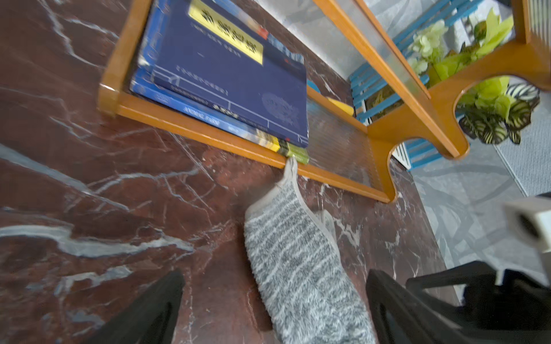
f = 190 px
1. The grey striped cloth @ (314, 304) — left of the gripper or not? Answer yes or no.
no
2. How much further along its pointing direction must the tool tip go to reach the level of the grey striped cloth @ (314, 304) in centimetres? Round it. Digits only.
6
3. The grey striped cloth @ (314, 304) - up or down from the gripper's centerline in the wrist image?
down
